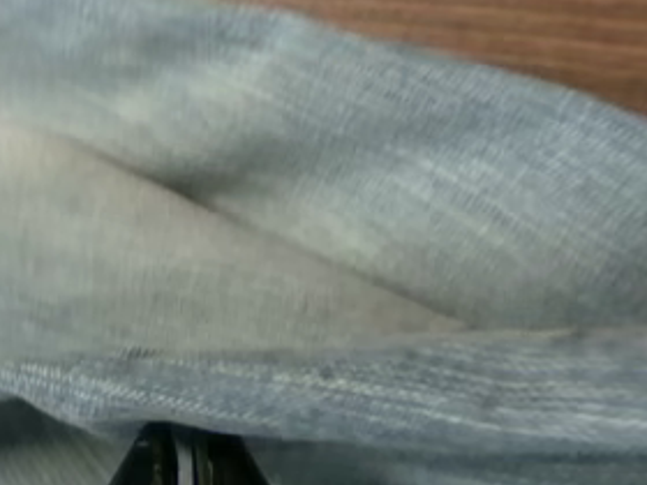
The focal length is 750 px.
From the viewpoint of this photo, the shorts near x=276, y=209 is 152 mm away.
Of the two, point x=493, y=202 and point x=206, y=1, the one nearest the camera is point x=493, y=202.
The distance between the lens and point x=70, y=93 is 172 mm.
